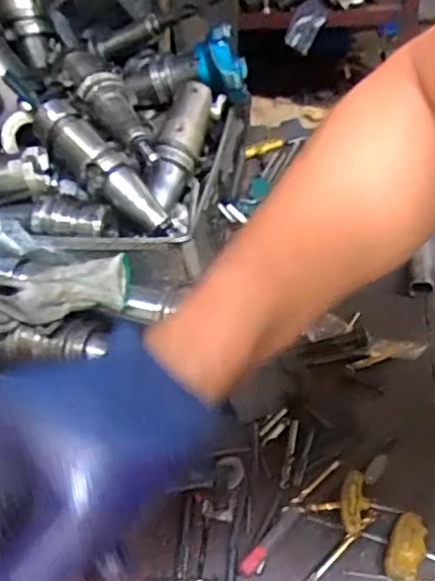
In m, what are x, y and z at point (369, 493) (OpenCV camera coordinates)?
(0.127, 0.170, 0.470)

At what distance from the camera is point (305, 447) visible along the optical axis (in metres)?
0.51

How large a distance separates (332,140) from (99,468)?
22.6cm

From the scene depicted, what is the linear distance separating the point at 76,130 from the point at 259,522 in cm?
42.5

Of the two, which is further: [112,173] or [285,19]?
[285,19]

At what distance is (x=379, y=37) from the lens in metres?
1.83

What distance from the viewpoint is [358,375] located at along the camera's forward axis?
557 millimetres

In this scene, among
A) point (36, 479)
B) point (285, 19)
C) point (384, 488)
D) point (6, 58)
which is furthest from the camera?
point (285, 19)

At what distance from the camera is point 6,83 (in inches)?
27.08

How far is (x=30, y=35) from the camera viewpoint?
2.792 feet

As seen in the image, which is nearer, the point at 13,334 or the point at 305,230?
the point at 305,230

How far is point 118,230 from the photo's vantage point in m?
0.67

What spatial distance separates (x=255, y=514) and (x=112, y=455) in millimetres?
292

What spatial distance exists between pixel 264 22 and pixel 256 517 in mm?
1330

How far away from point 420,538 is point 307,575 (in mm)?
93

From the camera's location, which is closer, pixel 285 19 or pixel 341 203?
pixel 341 203

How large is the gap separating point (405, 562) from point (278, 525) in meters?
0.10

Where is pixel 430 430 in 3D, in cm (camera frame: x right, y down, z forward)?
(19.3, 12.6, 50.9)

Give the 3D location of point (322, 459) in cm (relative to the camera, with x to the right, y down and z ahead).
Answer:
(9.2, 14.8, 50.0)

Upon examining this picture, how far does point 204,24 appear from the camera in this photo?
0.78 m

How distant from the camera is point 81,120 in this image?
0.66 metres

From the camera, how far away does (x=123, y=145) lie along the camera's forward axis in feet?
2.11

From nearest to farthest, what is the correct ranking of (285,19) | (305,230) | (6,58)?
(305,230) < (6,58) < (285,19)
